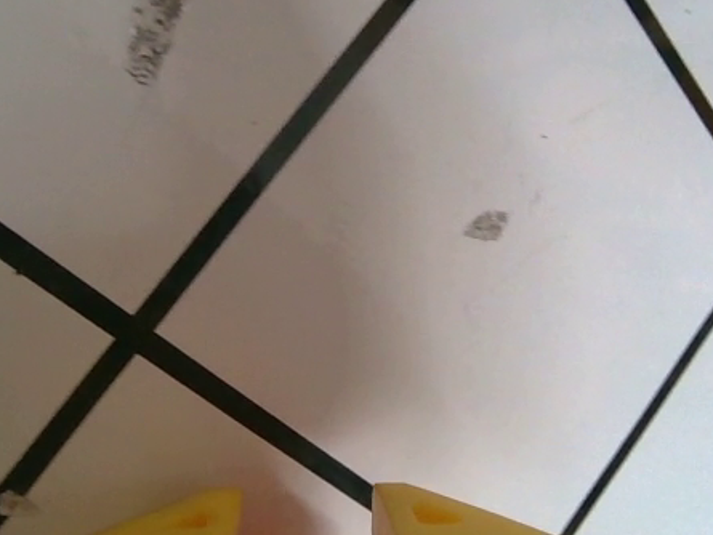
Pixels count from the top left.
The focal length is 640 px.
Question: What's farther from the viewpoint: the surface at x=306, y=242 or the surface at x=696, y=159?
Answer: The surface at x=696, y=159

Question: What's farther from the viewpoint: the surface at x=491, y=64 or the surface at x=641, y=510?
Answer: The surface at x=641, y=510

Question: What's farther from the viewpoint: the surface at x=342, y=458 or the surface at x=628, y=521?
Answer: The surface at x=628, y=521

Question: How far off is the surface at x=516, y=295 from whoever took this picture?
Answer: 4.7 inches

Question: What's the 3D distance the surface at x=342, y=458 to the surface at x=628, y=521?
Answer: 3.0 inches

Question: Can you estimate how far the surface at x=641, y=510 is from the surface at x=696, y=159?
Answer: 3.0 inches

